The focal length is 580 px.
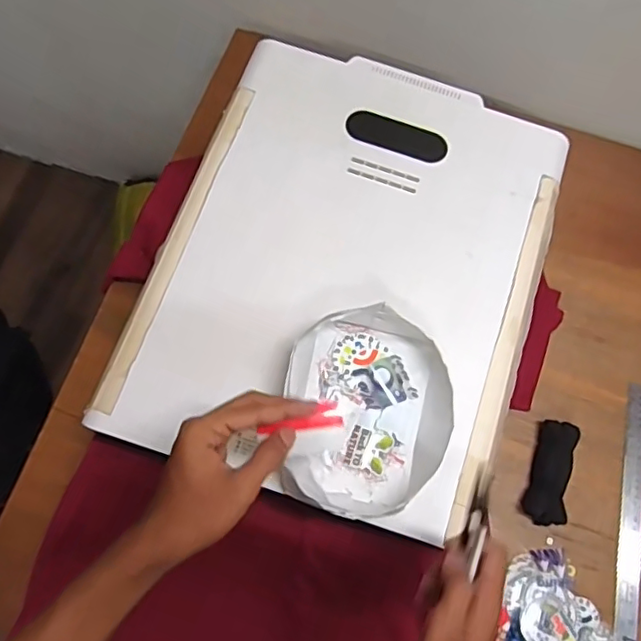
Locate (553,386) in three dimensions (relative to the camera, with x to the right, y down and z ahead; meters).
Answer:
(0.318, 0.090, 0.781)

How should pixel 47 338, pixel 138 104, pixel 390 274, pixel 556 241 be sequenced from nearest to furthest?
pixel 390 274
pixel 556 241
pixel 47 338
pixel 138 104

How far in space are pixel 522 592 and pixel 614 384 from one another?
30.2 centimetres

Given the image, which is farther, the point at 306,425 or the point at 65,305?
the point at 65,305

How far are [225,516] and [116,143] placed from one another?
233.1 cm

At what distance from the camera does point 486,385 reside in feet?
1.975

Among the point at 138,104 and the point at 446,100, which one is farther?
the point at 138,104

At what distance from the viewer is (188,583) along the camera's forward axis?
700mm

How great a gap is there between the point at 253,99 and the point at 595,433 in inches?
24.04

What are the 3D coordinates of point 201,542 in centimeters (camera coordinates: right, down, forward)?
(-8.1, 15.2, 40.5)

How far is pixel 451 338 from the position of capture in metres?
0.612

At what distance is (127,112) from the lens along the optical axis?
93.24 inches

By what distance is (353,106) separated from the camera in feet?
2.298

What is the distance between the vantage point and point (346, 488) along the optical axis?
562 millimetres

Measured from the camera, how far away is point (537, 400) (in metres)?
0.774

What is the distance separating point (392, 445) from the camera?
0.578 m

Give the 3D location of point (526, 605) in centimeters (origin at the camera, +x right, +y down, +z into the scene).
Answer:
(24.6, 34.0, 68.4)

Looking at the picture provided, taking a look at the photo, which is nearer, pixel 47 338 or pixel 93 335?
pixel 93 335

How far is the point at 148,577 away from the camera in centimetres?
40.0

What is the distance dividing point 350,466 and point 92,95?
2.177 meters

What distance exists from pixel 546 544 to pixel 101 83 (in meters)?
2.234

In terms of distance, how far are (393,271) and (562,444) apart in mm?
325

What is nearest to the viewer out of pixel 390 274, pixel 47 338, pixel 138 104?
pixel 390 274
